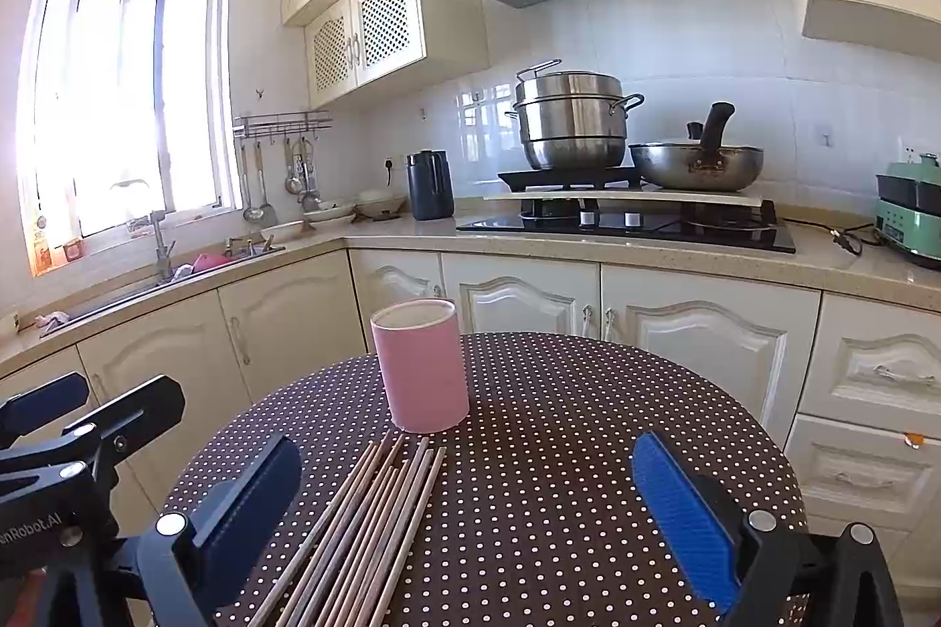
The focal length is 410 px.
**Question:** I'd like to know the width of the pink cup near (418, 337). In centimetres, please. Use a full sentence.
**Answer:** The pink cup near (418, 337) is roughly 7.8 cm across.

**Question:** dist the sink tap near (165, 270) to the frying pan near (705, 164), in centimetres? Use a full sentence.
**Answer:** The sink tap near (165, 270) and the frying pan near (705, 164) are 157.7 cm apart.

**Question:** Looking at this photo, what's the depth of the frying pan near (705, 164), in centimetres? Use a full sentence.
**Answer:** The z-distance from the camera to the frying pan near (705, 164) is 66.0 cm.

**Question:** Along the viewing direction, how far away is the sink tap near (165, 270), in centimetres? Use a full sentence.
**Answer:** The distance between the lens and the sink tap near (165, 270) is 113.4 cm.

